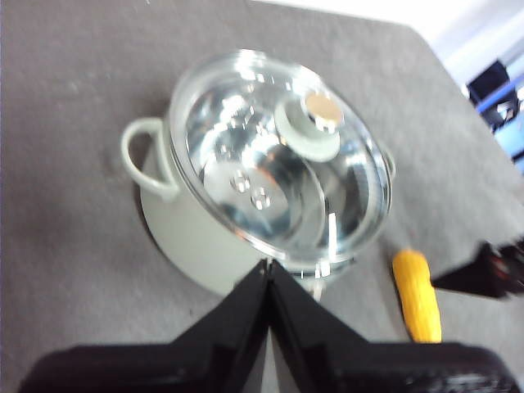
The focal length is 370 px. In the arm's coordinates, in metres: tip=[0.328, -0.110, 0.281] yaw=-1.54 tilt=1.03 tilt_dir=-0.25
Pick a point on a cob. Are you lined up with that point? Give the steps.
Cob: at (416, 293)
Where the gripper would land if lowered vertically: (147, 385)
Offset right in the image ≈ 0.317 m
Offset up in the image ≈ 0.119 m
Image right, in the arm's axes = (cos(yaw), sin(yaw)) = (cos(-1.54), sin(-1.54)) = (0.031, -1.000)
Image up, in the arm's axes = (-sin(yaw), cos(yaw)) = (1.000, 0.031)
Move = offset right × image right + offset up × image up = 0.317 × (0.031, -1.000) + 0.119 × (1.000, 0.031) = (0.129, -0.313) m
Target = tip + move = (0.328, -0.110) + (0.129, -0.313) = (0.457, -0.423) m
Length of the move = √(0.129² + (-0.313)²) = 0.339 m
Lined up (within 0.02 m)? 0.339 ≥ 0.02, so no
